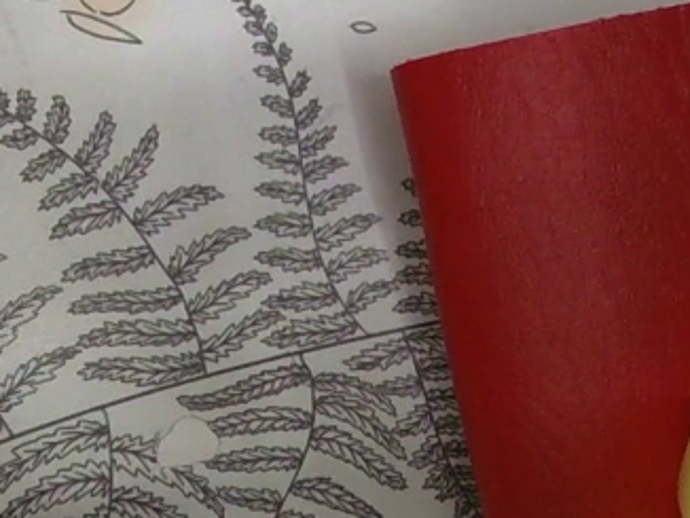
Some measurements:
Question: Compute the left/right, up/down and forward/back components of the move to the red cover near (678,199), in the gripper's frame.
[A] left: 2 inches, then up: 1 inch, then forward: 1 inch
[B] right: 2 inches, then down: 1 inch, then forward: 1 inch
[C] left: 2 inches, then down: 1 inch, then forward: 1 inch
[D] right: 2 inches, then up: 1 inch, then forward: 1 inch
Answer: D

